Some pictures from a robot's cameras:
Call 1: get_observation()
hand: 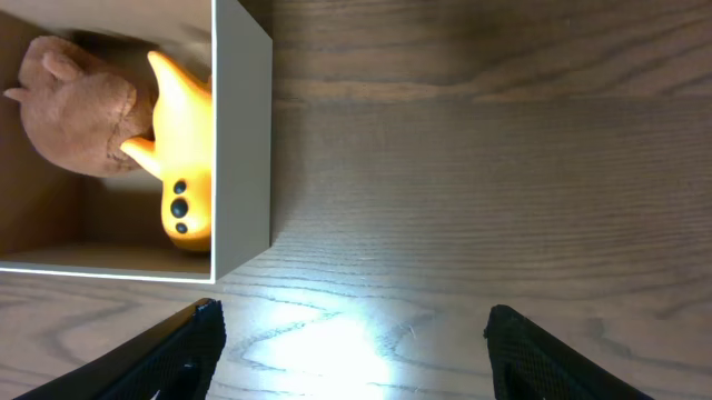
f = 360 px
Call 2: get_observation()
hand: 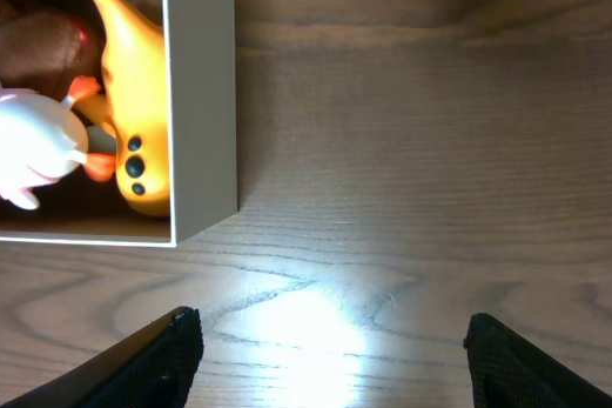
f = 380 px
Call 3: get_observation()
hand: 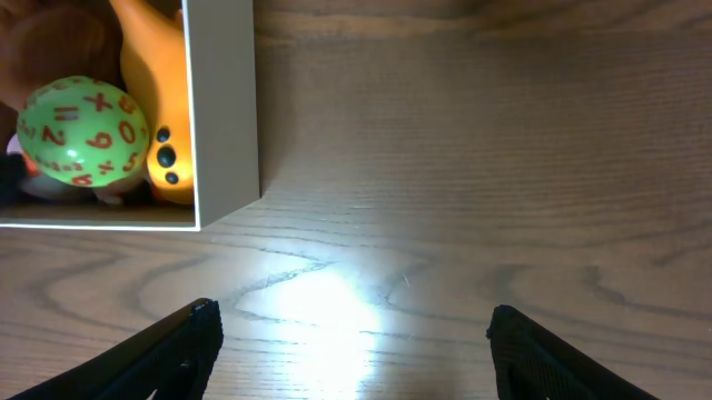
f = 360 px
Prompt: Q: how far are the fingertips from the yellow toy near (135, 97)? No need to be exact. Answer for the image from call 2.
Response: about 219 millimeters

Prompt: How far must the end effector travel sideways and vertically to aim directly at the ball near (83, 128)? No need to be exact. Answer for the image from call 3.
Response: left 149 millimeters / up 25 millimeters

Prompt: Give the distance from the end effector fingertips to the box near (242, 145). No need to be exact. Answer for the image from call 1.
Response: about 193 millimeters

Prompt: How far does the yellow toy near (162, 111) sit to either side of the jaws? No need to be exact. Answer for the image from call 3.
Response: left 128 millimeters

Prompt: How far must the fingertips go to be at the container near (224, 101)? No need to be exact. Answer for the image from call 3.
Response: about 190 millimeters

